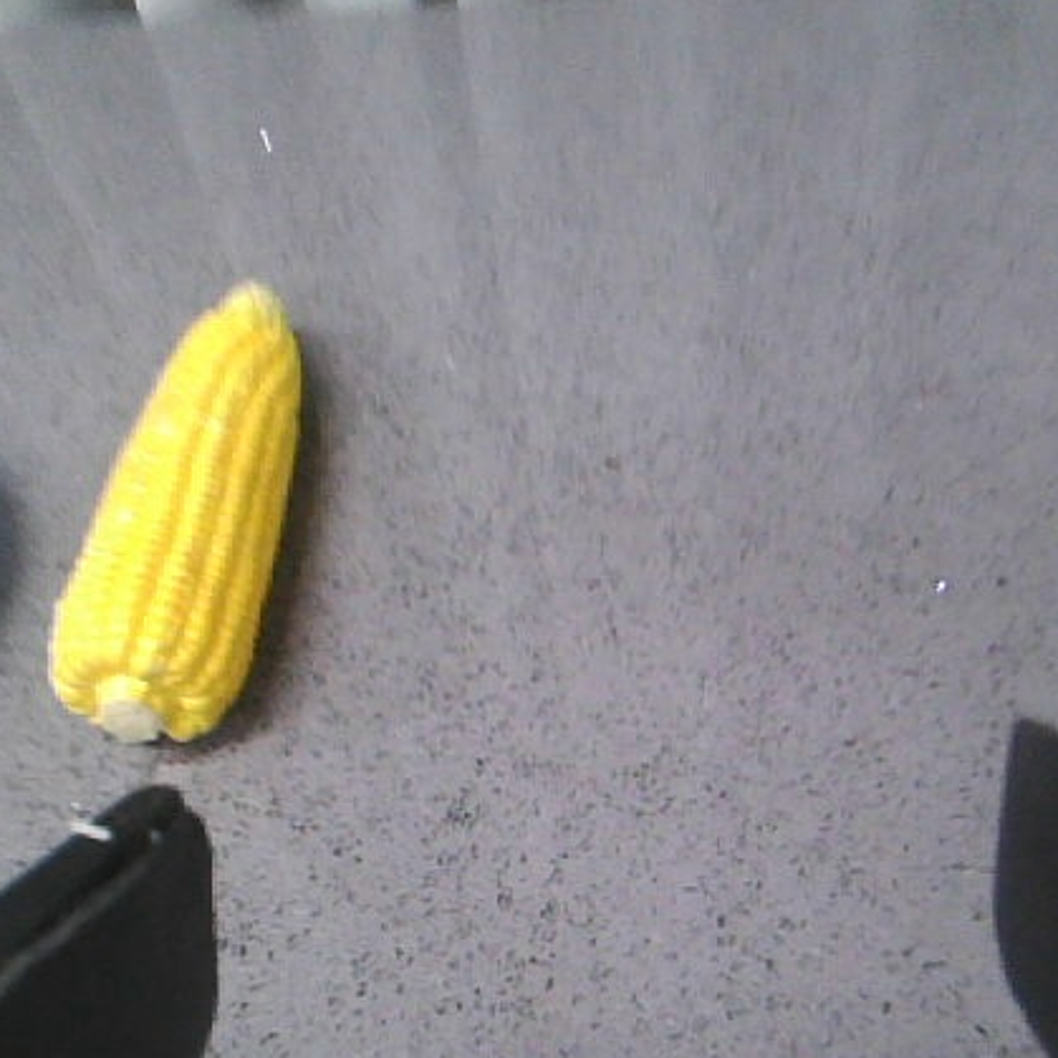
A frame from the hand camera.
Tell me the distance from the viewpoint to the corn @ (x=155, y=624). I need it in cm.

31.5

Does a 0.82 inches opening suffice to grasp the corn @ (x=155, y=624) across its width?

Nope.

